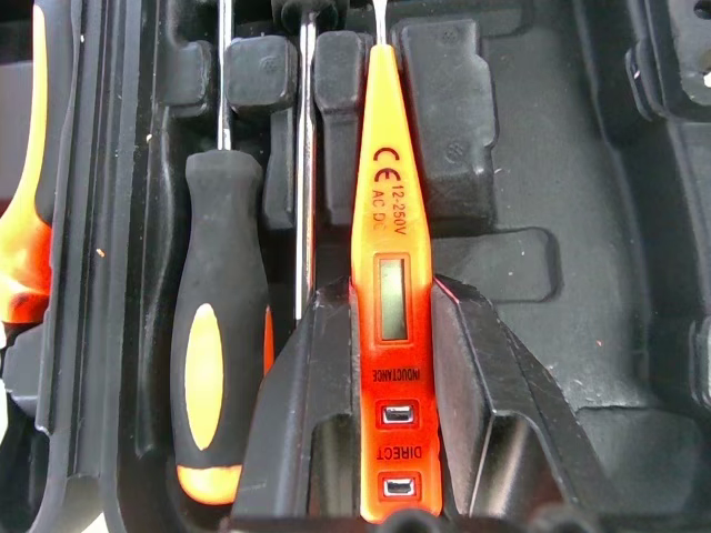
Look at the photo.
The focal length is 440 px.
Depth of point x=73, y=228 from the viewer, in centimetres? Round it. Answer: 11 cm
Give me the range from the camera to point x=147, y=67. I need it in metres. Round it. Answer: 0.11 m
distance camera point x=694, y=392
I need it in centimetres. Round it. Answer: 9 cm
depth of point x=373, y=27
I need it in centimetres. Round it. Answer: 12 cm
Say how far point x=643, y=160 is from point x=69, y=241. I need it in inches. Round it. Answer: 6 in
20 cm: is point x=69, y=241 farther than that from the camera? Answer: No
